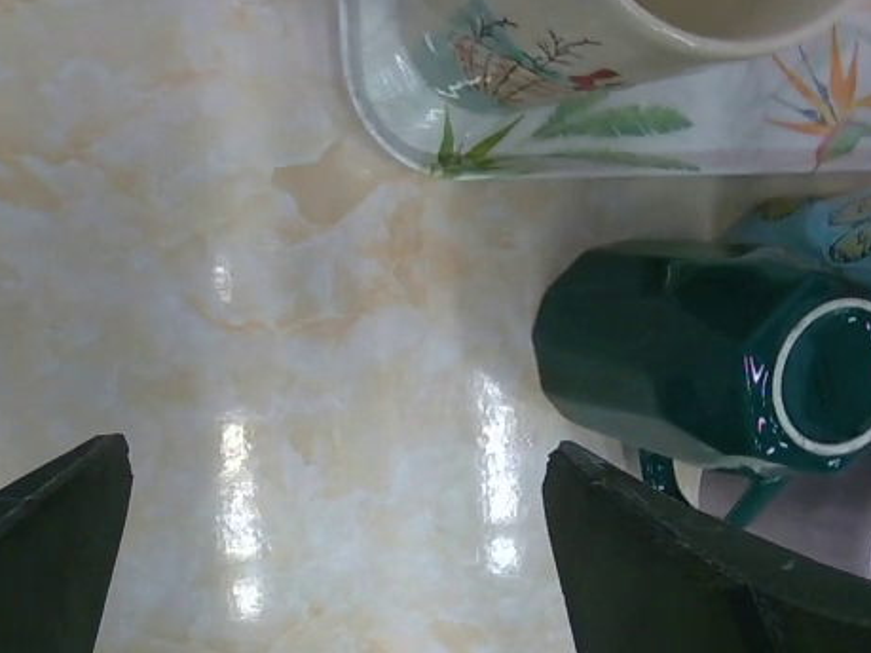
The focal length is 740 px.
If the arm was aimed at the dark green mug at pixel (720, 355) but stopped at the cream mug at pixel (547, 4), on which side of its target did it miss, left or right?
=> left
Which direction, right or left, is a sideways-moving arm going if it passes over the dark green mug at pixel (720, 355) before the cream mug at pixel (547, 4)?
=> left
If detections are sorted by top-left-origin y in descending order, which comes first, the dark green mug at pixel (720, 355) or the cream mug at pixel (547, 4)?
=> the dark green mug
